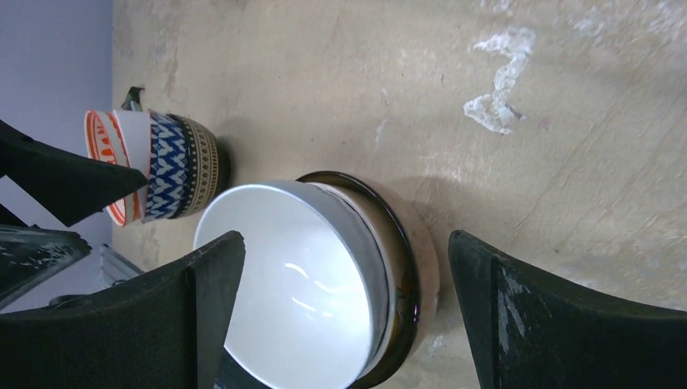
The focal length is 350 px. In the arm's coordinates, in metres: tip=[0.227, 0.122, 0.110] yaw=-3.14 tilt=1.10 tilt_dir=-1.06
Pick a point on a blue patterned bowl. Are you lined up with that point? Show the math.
Blue patterned bowl: pixel (168, 188)
Going straight down, the gripper lands at: (371, 233)
Gap right in the image ≈ -0.243 m
Gap up in the image ≈ 0.025 m
Image right, in the arm's axes = (cos(yaw), sin(yaw)) = (cos(-3.14), sin(-3.14)) = (-1.000, -0.002)
Image up, in the arm's axes = (-sin(yaw), cos(yaw)) = (0.002, -1.000)
Move = gap right · image right + gap up · image up = -0.243 · (-1.000, -0.002) + 0.025 · (0.002, -1.000) = (0.243, -0.025) m
Target = tip + move = (0.227, 0.122) + (0.243, -0.025) = (0.470, 0.097) m
Distance to move = √(0.243² + (-0.025)²) = 0.244 m
Lined up (within 0.02 m)? 0.244 ≥ 0.02, so no
